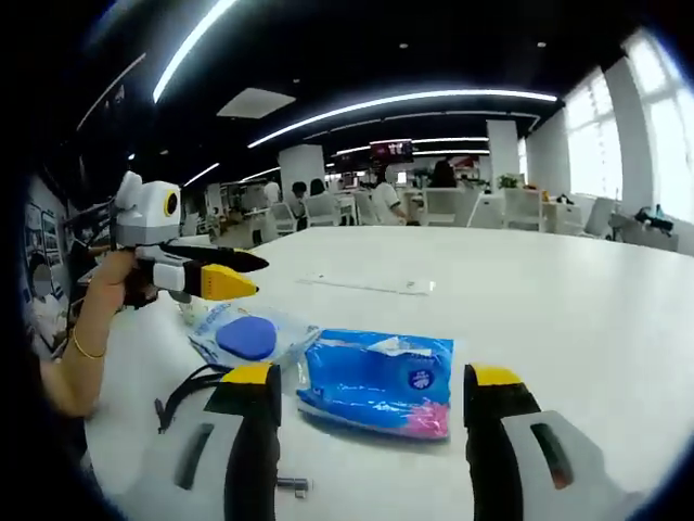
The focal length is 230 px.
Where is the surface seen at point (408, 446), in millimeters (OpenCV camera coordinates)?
(35, 146, 141)

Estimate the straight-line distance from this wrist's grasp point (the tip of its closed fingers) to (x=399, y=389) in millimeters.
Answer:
57

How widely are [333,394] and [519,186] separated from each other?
3.601m

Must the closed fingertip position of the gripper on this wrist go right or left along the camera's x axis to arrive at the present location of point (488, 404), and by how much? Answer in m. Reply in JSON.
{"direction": "right", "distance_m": 0.035}

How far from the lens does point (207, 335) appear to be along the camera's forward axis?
11.19 inches

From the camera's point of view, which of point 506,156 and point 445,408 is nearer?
point 445,408

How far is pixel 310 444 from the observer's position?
14.8 cm

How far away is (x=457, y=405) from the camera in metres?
0.173

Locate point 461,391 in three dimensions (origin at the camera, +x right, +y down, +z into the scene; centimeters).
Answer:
(9.5, 12.3, 18.8)

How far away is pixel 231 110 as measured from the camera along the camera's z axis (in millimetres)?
2798

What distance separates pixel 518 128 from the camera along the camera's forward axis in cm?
425.8

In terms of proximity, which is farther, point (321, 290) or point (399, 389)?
point (321, 290)

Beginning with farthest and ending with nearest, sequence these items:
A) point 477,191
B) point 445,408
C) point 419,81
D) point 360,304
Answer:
point 419,81 > point 477,191 > point 360,304 > point 445,408

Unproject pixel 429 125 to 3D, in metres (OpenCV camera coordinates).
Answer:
(1.660, -3.597, 4.950)

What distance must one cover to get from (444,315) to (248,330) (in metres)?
0.287

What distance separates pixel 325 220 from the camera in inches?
128.13

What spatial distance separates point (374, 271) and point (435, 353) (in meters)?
0.353

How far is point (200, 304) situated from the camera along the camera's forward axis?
341mm

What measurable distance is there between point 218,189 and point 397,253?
6.154 metres

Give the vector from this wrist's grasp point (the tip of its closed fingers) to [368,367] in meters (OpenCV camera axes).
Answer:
(-0.009, 0.028, 0.050)

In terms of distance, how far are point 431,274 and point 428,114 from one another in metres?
5.556

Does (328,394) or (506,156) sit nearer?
(328,394)

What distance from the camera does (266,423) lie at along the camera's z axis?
0.066 metres

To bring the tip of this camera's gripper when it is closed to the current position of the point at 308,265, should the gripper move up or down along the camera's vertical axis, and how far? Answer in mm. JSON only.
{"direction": "up", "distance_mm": 56}

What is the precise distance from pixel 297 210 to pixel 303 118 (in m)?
2.306

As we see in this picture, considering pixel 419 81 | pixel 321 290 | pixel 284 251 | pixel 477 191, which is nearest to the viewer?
pixel 321 290

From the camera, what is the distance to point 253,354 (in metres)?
0.249
